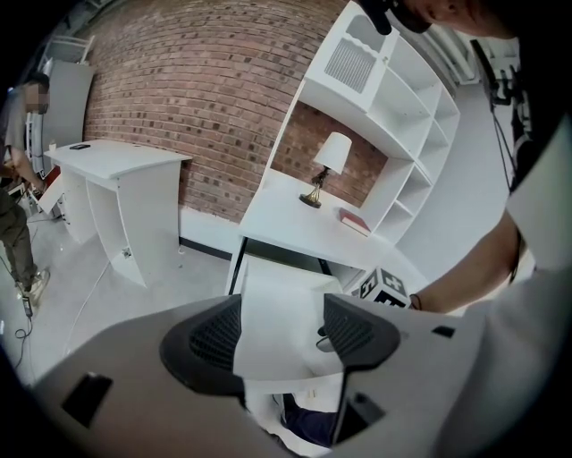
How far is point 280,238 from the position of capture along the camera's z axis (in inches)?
12.43

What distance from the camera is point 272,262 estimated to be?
413 millimetres

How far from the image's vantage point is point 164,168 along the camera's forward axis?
53.9 cm

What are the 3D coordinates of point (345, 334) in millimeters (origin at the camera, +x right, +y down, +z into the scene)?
(36, 62, 64)

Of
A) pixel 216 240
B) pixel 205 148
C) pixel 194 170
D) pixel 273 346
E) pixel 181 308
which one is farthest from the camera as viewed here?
pixel 216 240

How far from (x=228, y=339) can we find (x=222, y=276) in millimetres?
1125

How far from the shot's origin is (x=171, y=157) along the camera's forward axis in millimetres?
598

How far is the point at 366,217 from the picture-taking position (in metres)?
0.829

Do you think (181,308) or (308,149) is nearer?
(181,308)

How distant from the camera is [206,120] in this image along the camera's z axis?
2.089 ft

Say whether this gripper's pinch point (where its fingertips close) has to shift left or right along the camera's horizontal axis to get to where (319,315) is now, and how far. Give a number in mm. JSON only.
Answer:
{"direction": "right", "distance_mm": 108}

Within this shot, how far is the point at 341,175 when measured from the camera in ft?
2.856

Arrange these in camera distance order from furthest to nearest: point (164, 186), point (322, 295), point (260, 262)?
point (164, 186), point (322, 295), point (260, 262)

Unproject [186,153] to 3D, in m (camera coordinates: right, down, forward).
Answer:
(-0.663, -0.506, 0.723)

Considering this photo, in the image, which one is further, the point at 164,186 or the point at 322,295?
the point at 164,186

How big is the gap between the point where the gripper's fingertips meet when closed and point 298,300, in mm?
366

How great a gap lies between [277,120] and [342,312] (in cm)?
93.0

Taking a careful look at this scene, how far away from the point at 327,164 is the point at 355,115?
0.291m

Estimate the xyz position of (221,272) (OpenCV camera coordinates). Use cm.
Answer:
(-53.8, 37.4, 105.4)

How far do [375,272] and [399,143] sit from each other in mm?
713

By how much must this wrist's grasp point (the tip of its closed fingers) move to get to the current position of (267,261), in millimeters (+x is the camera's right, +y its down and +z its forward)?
(-61, 49, 297)

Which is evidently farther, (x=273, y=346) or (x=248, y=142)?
(x=248, y=142)

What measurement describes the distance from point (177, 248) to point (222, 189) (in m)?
0.653

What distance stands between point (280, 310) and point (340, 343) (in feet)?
1.152

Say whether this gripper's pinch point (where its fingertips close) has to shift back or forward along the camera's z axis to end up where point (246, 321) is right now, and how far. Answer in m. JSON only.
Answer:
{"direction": "forward", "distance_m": 0.195}

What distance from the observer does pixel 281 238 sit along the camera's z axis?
1.043 feet

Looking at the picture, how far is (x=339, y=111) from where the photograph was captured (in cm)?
52.2
